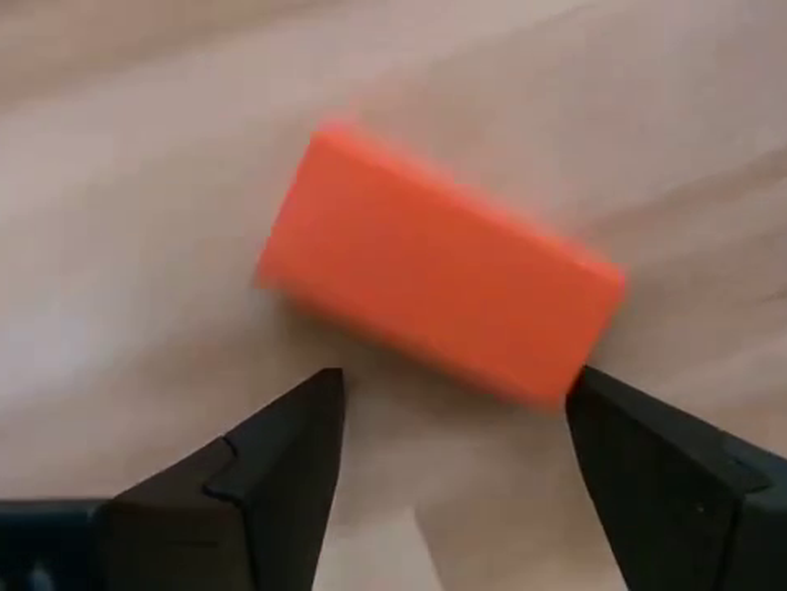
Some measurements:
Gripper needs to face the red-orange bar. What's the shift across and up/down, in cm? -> Left: 0.6 centimetres / up: 2.6 centimetres.
